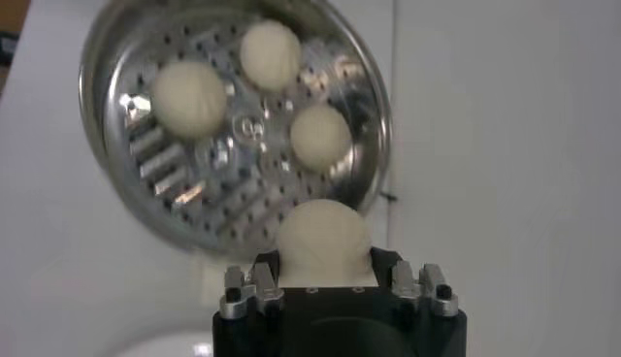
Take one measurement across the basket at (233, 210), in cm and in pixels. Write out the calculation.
True span ≈ 28.4 cm
Edges: (84, 129), (391, 129)
Span in the image = 391 - 84 = 307 px
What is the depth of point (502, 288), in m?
0.399
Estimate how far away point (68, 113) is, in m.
0.422
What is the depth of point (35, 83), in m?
0.412
